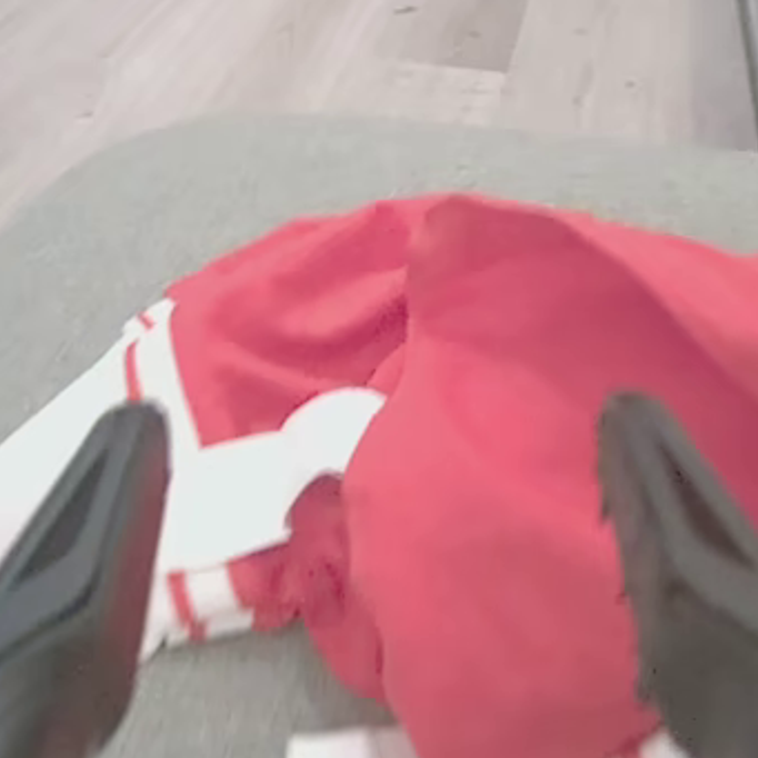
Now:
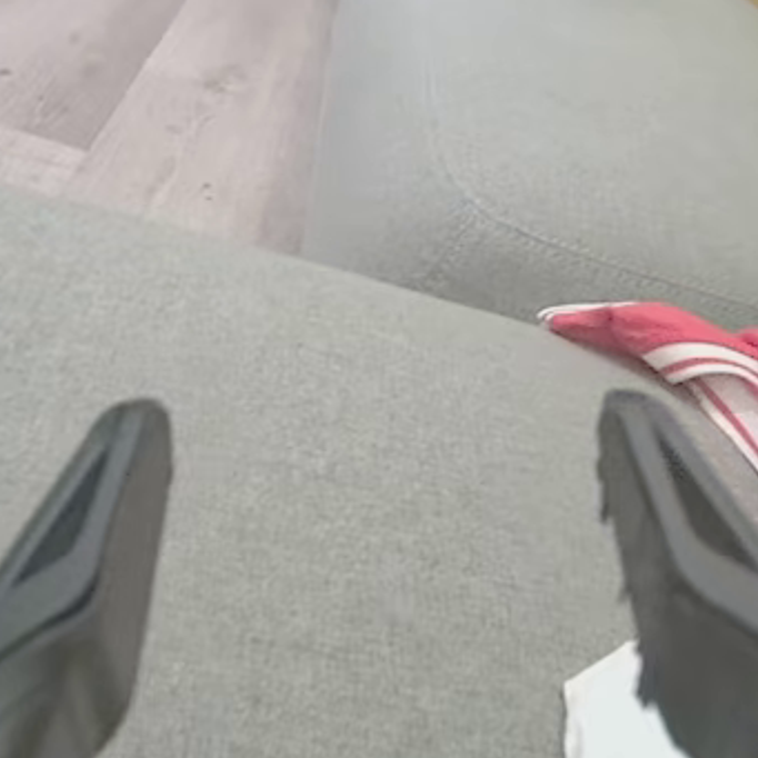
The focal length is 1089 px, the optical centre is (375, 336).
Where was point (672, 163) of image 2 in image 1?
out of view
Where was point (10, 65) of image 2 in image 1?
[414, 0]
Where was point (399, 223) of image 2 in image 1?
out of view
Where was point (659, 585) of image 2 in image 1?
on the gripper
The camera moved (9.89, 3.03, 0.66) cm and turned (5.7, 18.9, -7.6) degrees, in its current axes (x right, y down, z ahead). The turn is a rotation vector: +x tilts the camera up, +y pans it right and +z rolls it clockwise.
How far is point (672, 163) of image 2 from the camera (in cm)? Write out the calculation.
Same point in image 1: out of view, so can't triangulate
Estimated depth ≈ 71.8 cm
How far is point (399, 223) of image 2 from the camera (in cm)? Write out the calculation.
Same point in image 1: out of view, so can't triangulate
Estimated depth ≈ 67.3 cm
